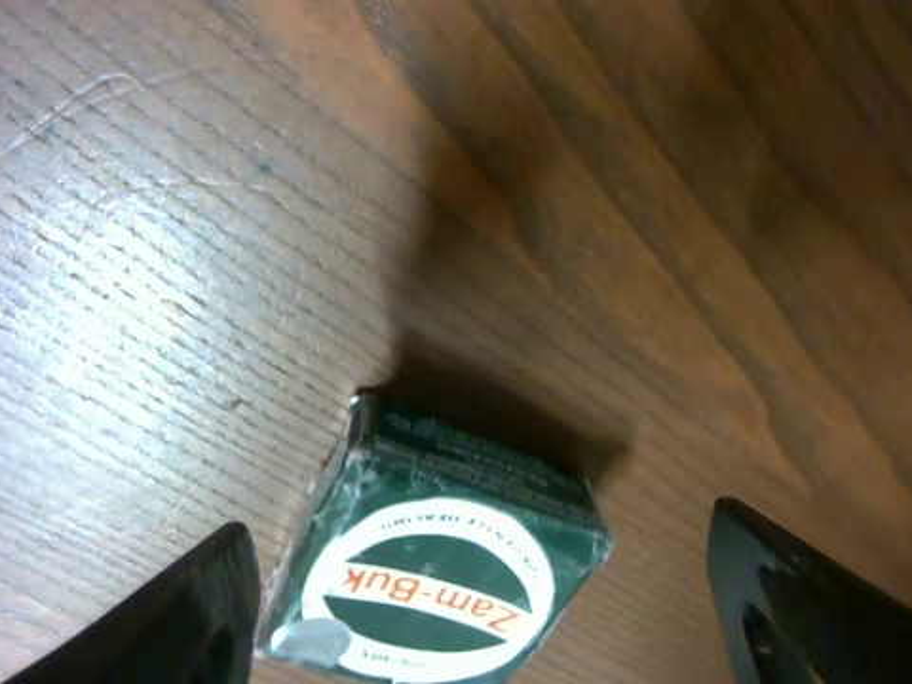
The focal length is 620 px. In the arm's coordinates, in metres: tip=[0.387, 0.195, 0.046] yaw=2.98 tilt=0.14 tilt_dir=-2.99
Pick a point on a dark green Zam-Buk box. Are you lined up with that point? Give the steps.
Dark green Zam-Buk box: pixel (453, 544)
Spot straight below the gripper: (444, 454)
Gap right in the image ≈ 0.000 m
Gap up in the image ≈ -0.018 m
Image right, in the arm's axes = (cos(yaw), sin(yaw)) = (cos(2.98), sin(2.98)) = (-0.987, 0.161)
Image up, in the arm's axes = (-sin(yaw), cos(yaw)) = (-0.161, -0.987)
Move = gap right × image right + gap up × image up = 0.000 × (-0.987, 0.161) + (-0.018) × (-0.161, -0.987) = (0.003, 0.018) m
New position = tip + move = (0.387, 0.195) + (0.003, 0.018) = (0.390, 0.213) m
Length of the move = √(0.003² + 0.018²) = 0.018 m
Lined up (within 0.02 m)? 0.018 < 0.02, so yes
